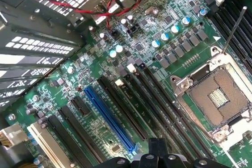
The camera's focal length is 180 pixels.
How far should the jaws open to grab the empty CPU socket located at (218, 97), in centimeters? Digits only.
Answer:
4.9
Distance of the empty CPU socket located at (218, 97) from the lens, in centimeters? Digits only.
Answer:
20.1
